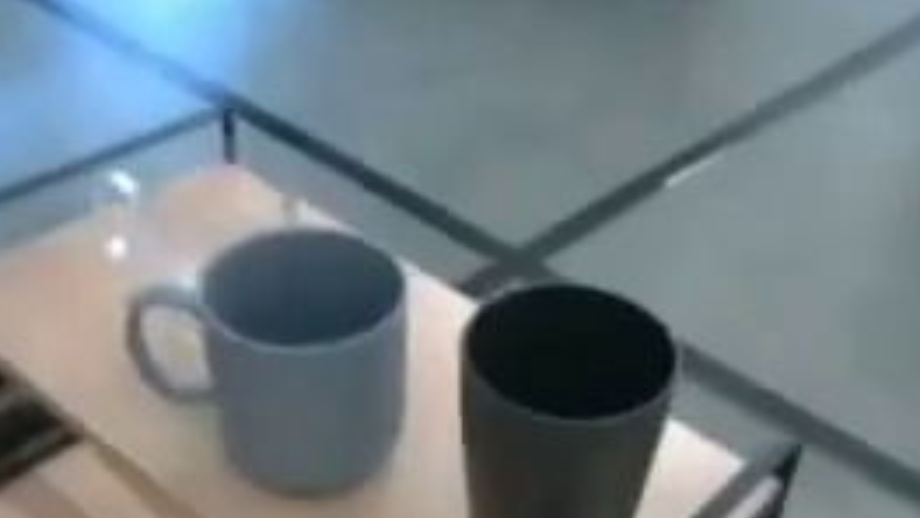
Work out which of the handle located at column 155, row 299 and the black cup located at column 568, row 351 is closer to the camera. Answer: black cup
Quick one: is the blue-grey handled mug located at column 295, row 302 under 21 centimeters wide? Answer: Yep
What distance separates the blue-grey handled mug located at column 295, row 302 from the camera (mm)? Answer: 509
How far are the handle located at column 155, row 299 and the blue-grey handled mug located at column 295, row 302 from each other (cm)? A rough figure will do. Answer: 8
